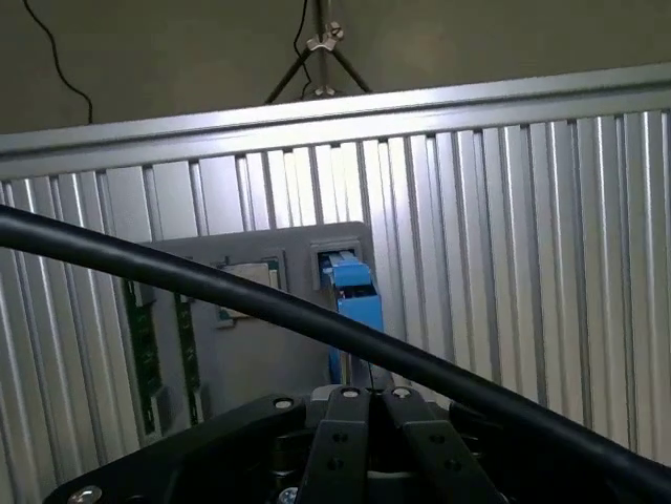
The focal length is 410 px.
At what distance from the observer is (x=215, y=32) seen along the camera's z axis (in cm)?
115.9

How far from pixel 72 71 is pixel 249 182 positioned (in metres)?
1.14

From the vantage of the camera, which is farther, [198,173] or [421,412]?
[198,173]

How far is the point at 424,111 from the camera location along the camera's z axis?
34.7 centimetres

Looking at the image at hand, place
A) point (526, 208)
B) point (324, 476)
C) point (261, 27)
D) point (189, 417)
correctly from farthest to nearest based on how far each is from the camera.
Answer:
point (261, 27) → point (526, 208) → point (189, 417) → point (324, 476)

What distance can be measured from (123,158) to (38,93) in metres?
1.11

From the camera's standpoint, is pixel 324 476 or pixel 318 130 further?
pixel 318 130

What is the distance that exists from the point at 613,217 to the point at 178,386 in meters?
0.40

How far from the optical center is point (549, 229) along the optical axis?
0.35 metres

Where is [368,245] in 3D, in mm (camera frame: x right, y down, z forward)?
(28, -10, 350)

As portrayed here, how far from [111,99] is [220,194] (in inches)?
41.29

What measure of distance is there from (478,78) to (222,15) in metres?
0.76

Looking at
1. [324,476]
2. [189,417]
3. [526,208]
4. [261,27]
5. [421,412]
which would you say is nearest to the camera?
[324,476]

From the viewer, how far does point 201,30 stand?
1.16m

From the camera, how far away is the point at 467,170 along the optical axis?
0.35 meters

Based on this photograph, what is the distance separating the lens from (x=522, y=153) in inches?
13.96

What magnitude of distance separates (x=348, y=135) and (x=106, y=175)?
208 mm

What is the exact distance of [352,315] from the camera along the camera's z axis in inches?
7.47

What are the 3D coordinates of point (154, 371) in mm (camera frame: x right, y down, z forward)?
(-151, 96, 344)

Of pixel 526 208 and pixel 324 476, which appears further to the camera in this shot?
pixel 526 208

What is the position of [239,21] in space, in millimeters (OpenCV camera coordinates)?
(-271, -665, 1159)

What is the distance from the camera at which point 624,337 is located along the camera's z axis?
36.3cm

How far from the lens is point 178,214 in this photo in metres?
0.35
